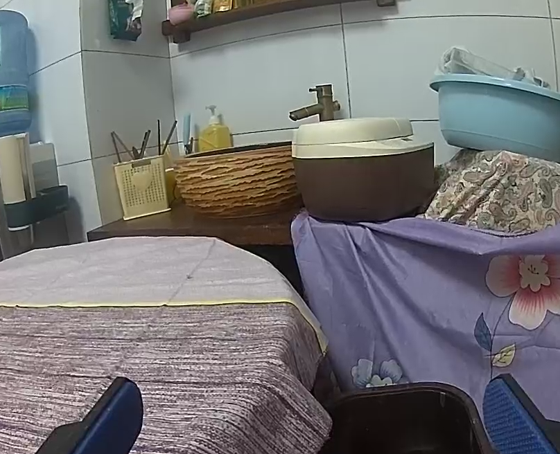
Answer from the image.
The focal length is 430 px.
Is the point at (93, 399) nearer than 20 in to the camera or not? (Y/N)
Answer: Y.
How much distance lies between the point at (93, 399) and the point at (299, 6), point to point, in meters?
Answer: About 1.132 m.
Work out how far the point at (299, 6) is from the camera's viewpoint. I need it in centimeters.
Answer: About 111.0 cm from the camera.
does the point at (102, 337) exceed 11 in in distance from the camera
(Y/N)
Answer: Y.
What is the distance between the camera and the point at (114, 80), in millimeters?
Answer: 1122 mm from the camera.
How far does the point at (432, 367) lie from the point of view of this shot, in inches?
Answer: 25.5 in or so.
